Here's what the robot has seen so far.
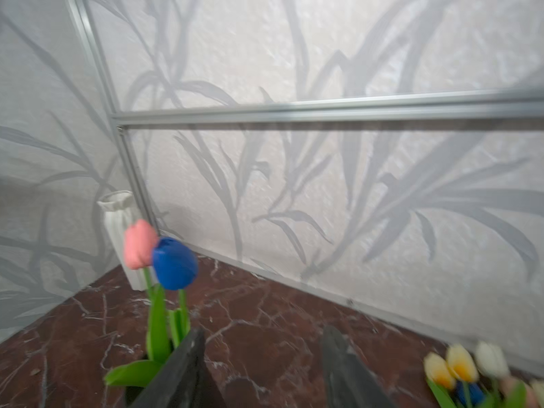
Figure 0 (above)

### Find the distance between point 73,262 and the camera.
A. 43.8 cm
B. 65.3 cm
B

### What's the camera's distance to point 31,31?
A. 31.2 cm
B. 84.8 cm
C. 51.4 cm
C

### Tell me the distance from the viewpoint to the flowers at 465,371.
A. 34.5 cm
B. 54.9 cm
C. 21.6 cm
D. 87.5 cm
A

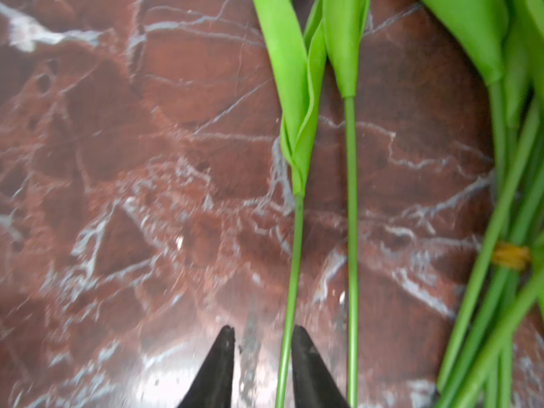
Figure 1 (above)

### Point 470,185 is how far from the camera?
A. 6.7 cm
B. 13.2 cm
B

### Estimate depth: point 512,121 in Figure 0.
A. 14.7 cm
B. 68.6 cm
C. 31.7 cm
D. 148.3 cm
C

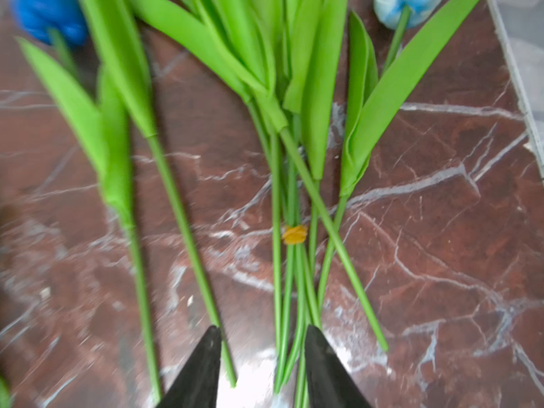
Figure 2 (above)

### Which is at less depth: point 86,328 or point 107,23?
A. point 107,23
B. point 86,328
A

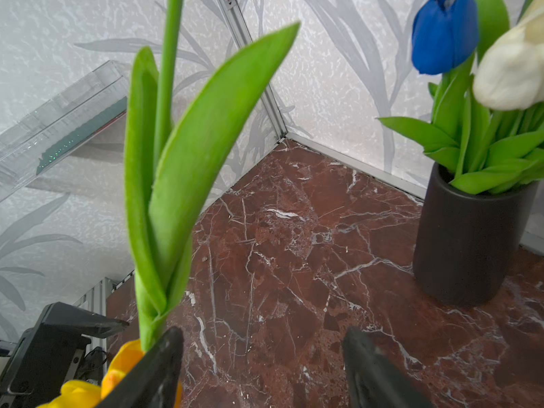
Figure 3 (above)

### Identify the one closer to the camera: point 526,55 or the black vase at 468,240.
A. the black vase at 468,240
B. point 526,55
B

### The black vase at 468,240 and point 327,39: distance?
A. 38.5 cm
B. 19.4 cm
A

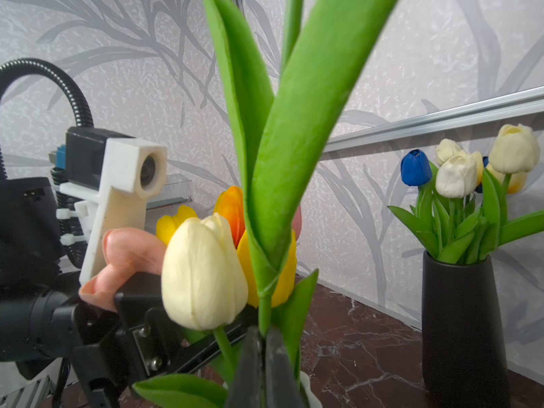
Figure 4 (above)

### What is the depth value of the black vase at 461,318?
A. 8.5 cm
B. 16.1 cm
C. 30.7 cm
C

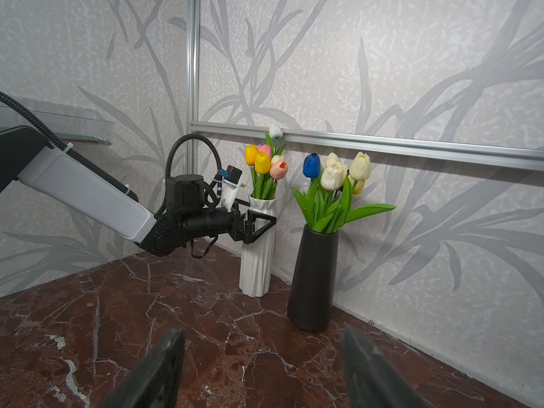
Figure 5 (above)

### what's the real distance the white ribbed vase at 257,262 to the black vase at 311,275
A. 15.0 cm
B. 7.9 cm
A

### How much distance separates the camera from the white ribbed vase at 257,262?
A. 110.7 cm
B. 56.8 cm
B

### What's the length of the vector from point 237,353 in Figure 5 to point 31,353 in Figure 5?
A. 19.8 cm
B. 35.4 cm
B

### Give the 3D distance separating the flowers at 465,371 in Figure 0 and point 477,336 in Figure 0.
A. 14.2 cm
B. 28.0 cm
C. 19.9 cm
A

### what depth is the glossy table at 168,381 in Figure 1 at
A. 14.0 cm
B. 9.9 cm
A

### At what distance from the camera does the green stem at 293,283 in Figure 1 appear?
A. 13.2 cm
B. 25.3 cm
A

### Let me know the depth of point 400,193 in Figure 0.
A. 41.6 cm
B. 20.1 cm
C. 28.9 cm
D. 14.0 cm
A

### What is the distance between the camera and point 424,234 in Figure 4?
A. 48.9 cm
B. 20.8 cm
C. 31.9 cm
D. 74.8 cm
C

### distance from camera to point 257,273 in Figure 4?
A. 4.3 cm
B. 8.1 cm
B

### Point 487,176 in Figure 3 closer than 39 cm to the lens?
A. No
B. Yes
B

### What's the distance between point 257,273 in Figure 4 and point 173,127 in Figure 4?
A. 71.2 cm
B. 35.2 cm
A

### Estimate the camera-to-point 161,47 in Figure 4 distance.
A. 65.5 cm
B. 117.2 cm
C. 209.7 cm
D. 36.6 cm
A

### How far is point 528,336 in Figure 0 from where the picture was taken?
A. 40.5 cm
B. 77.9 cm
A

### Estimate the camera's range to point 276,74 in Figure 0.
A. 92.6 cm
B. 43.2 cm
B

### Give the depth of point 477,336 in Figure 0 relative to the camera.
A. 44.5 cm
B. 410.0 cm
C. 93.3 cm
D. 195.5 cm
A

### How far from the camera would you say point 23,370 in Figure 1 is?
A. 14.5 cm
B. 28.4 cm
A

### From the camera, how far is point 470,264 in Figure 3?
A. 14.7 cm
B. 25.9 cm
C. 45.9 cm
B

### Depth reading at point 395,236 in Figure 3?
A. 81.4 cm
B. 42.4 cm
B

